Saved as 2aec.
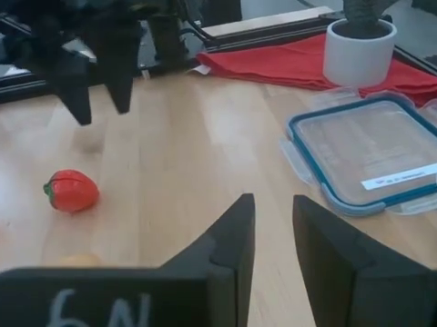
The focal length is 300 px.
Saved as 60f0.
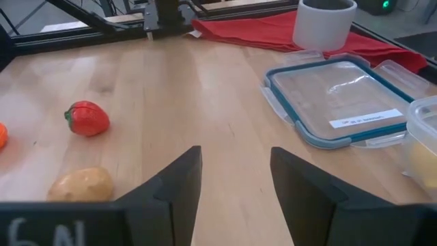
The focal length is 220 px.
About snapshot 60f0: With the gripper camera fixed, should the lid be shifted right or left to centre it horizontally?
Left
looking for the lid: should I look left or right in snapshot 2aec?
Right
